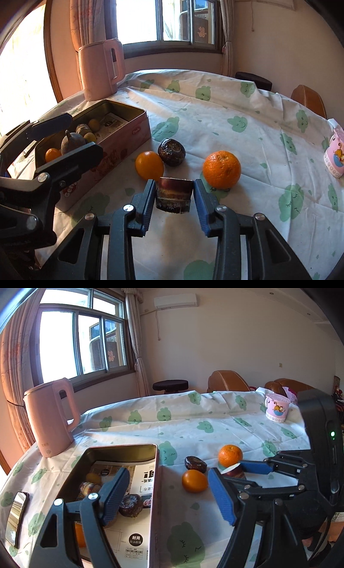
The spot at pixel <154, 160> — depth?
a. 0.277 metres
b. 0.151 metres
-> b. 0.151 metres
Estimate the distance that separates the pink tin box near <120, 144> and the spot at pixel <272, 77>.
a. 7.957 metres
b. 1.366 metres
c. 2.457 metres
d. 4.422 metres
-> c. 2.457 metres
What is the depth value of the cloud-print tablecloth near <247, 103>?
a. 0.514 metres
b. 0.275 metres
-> b. 0.275 metres
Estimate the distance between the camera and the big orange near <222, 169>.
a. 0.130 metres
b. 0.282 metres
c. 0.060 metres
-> a. 0.130 metres
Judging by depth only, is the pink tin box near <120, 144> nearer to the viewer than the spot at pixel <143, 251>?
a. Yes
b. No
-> b. No
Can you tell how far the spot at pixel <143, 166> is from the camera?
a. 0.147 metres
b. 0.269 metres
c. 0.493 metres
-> a. 0.147 metres
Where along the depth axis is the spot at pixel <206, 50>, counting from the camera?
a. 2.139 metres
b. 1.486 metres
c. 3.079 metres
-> b. 1.486 metres
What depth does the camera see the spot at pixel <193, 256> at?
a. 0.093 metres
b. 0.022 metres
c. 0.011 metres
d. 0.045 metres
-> a. 0.093 metres
